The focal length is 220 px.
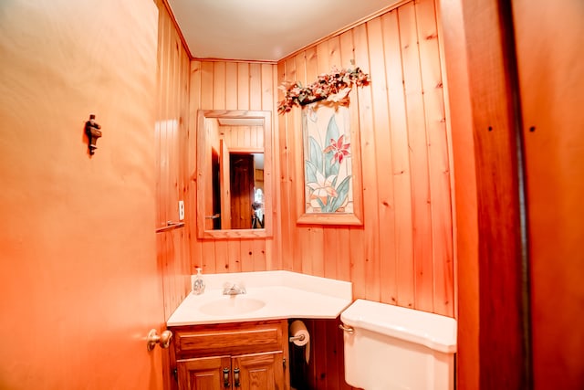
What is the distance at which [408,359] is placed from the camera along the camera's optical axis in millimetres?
957

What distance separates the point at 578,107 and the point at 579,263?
0.19 m

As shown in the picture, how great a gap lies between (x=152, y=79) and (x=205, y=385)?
145 cm

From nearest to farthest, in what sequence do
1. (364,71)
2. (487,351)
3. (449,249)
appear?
1. (487,351)
2. (449,249)
3. (364,71)

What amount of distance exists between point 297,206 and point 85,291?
121 centimetres

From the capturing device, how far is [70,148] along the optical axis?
1.46 ft

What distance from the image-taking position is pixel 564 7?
0.27 m

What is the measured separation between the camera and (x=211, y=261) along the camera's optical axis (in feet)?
5.23

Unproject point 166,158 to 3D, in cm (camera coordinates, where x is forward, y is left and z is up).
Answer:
(121, 68, 20)

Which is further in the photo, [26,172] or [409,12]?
[409,12]

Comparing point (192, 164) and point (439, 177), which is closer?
point (439, 177)

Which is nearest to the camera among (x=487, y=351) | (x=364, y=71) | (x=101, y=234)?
(x=487, y=351)

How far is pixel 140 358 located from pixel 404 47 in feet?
5.83

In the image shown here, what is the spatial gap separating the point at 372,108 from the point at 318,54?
0.58m

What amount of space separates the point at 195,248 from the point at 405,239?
4.51 ft

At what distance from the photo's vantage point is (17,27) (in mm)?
344

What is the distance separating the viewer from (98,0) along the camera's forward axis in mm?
533

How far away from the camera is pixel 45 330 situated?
377mm

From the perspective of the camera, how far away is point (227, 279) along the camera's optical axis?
62.0 inches

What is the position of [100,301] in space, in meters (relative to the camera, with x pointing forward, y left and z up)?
(0.51, 0.44, -0.25)

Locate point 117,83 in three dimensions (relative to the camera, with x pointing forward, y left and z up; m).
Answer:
(0.60, 0.47, 0.30)

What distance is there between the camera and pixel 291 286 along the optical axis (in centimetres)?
158
